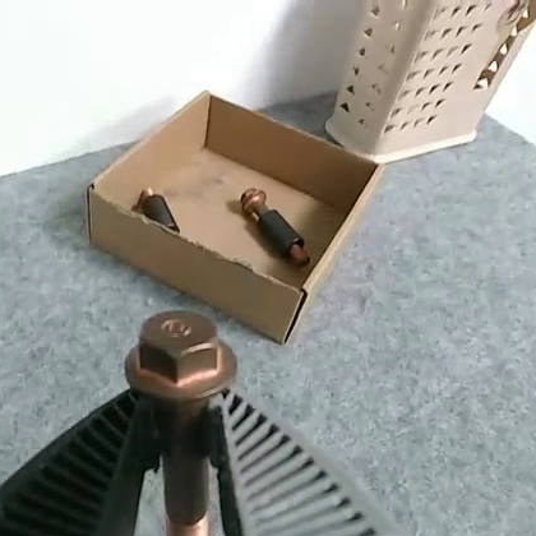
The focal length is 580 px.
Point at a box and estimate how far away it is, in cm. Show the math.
Position in the image: (192, 263)
Edges: (130, 149), (334, 256)
Apparent size = sqrt((334 - 130)**2 + (256 - 149)**2) = 230 px
Physical size ~ 15.3 cm
Distance = focal length * physical size / apparent size = 580 * 15.3 / 230 = 38.6 cm
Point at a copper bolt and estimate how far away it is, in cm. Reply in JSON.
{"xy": [180, 360], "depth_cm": 10.8}
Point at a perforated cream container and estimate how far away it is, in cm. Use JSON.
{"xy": [428, 70], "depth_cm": 45.3}
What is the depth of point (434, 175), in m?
0.514
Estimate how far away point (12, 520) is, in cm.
8.8
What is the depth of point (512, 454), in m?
0.330
